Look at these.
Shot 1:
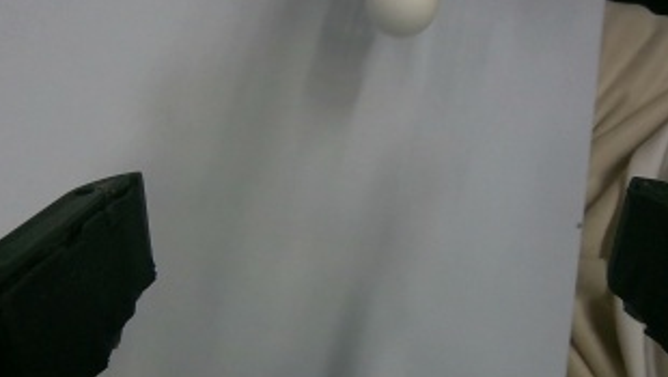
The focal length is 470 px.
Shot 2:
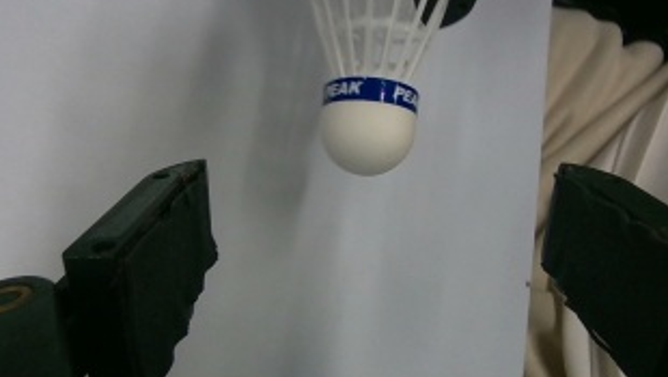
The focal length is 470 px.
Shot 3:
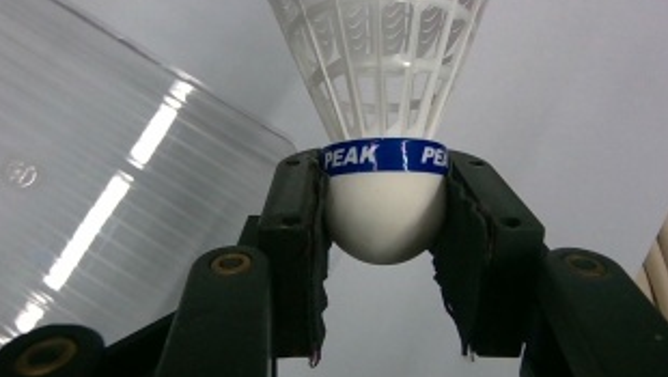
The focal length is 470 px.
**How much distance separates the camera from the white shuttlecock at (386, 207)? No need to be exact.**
4 in

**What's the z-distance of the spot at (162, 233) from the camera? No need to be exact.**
10 in

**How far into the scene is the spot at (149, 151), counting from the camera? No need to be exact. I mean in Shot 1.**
9 in

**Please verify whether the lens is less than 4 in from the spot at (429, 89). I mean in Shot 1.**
no

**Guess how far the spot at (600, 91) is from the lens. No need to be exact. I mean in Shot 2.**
11 in

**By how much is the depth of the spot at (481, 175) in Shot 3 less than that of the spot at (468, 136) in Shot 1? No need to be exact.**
5 in

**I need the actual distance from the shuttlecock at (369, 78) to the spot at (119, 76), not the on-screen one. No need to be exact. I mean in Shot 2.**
5 in

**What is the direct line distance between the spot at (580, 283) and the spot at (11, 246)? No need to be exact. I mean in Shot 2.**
8 in

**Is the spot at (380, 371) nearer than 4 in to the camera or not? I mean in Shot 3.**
no

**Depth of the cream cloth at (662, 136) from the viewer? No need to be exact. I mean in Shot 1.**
11 in

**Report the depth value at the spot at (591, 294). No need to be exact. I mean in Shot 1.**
10 in

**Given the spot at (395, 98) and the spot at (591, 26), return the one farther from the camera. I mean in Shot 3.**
the spot at (591, 26)

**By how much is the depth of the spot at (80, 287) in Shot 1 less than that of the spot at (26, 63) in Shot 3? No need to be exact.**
7 in

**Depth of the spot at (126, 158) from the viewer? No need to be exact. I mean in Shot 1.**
9 in

